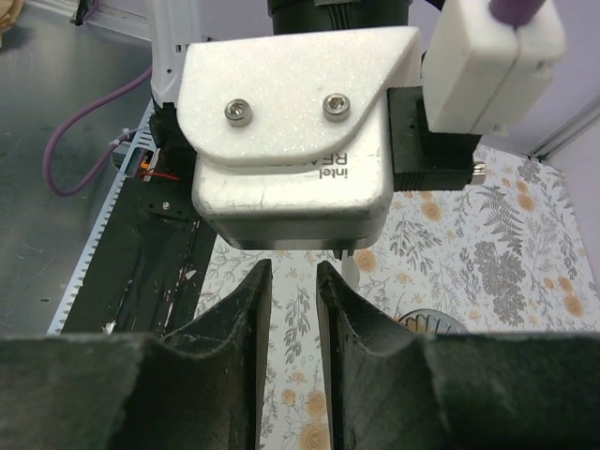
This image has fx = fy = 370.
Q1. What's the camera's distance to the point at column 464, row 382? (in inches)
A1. 1.3

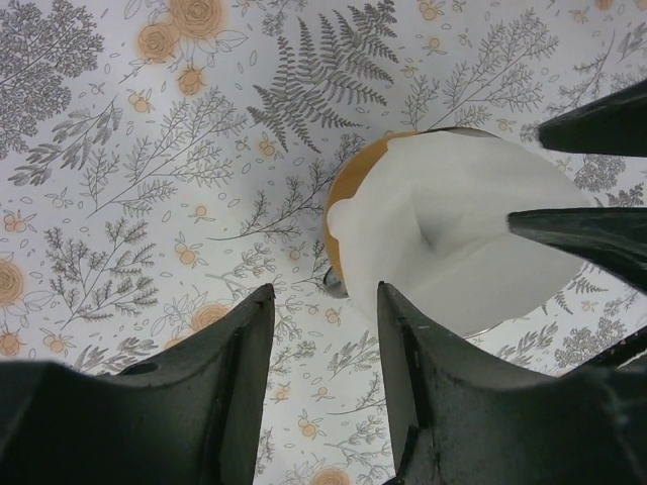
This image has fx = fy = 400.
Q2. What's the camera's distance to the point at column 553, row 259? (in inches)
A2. 7.7

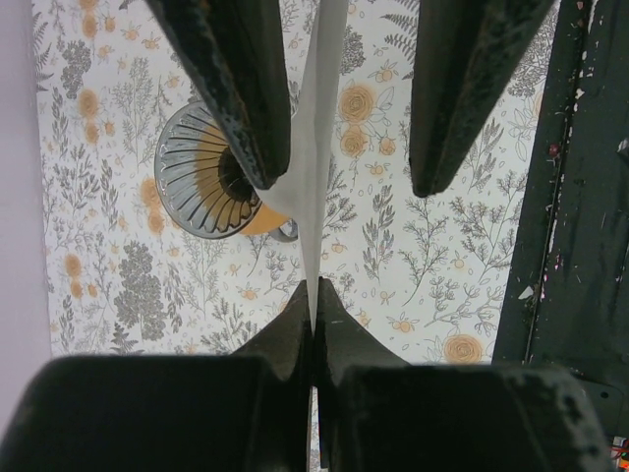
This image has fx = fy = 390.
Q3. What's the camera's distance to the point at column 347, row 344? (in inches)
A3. 3.3

